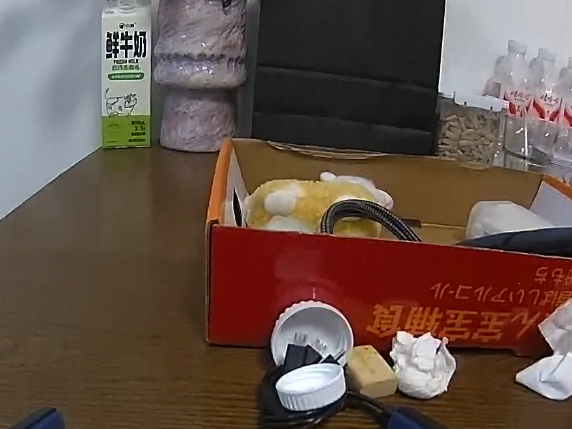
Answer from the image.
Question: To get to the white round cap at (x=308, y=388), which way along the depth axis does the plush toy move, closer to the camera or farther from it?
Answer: Closer.

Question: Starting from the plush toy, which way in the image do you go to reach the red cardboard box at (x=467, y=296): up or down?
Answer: Down.

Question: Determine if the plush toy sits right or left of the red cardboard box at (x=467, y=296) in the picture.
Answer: Left.

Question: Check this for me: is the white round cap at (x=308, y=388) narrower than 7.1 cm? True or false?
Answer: True.

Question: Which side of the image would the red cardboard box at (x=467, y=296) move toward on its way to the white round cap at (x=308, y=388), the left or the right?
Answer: Left.

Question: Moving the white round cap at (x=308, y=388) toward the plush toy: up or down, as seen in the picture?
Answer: Up.

